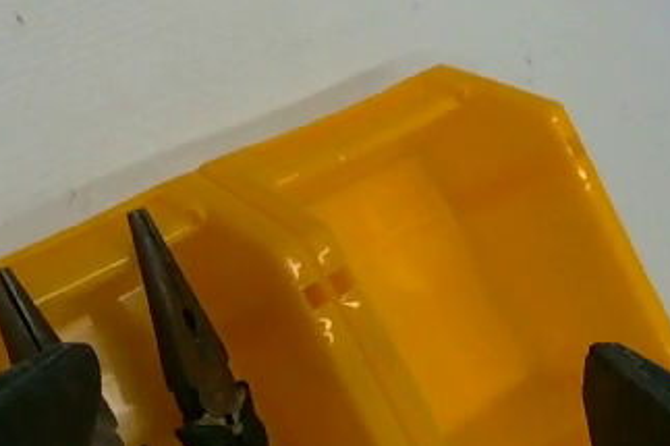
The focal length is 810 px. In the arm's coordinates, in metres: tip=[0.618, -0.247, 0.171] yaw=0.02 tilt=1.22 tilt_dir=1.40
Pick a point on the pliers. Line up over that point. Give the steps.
Pliers: at (225, 436)
Spot straight below the gripper: (182, 419)
Gap right in the picture ≈ 0.013 m
Gap up in the picture ≈ -0.004 m
Picture right, in the arm's axes = (cos(yaw), sin(yaw)) = (cos(0.02), sin(0.02)) = (1.000, 0.020)
Picture up, in the arm's axes = (-sin(yaw), cos(yaw)) = (-0.020, 1.000)
Move = gap right × picture right + gap up × picture up = 0.013 × (1.000, 0.020) + (-0.004) × (-0.020, 1.000) = (0.013, -0.004) m
New position = tip + move = (0.618, -0.247) + (0.013, -0.004) = (0.631, -0.251) m
Length of the move = √(0.013² + (-0.004)²) = 0.014 m
Lined up before the move (within 0.02 m)? 0.014 < 0.02, so yes
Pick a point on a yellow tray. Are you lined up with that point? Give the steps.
Yellow tray: at (409, 264)
Spot straight below the gripper: (182, 419)
Gap right in the picture ≈ 0.100 m
Gap up in the picture ≈ 0.072 m
Picture right, in the arm's axes = (cos(yaw), sin(yaw)) = (cos(0.02), sin(0.02)) = (1.000, 0.020)
Picture up, in the arm's axes = (-sin(yaw), cos(yaw)) = (-0.020, 1.000)
Move = gap right × picture right + gap up × picture up = 0.100 × (1.000, 0.020) + 0.072 × (-0.020, 1.000) = (0.099, 0.074) m
New position = tip + move = (0.618, -0.247) + (0.099, 0.074) = (0.717, -0.173) m
Length of the move = √(0.099² + 0.074²) = 0.124 m
Lined up (within 0.02 m)? 0.124 ≥ 0.02, so no
